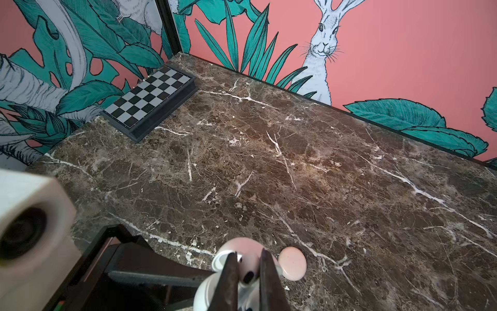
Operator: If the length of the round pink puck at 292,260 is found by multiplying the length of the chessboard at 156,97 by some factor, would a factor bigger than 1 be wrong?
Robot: Yes
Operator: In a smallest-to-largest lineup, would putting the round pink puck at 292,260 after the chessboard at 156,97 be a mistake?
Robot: Yes
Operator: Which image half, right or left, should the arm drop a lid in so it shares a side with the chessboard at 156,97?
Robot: Left
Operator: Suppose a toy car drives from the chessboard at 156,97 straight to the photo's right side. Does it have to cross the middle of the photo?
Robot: Yes
